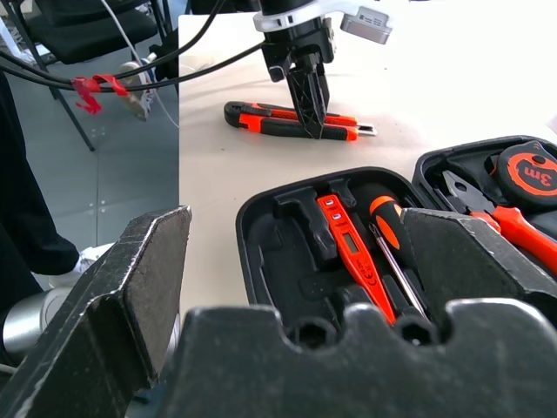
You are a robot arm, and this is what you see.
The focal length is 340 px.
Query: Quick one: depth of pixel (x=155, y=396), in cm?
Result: 6.4 centimeters
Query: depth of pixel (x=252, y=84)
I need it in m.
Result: 0.393 meters
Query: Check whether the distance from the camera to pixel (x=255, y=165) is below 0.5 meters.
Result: yep
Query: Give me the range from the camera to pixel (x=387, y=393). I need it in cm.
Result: 4.2 centimeters
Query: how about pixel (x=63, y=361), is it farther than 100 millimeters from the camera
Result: nope
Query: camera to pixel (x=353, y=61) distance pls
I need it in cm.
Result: 40.8 centimeters
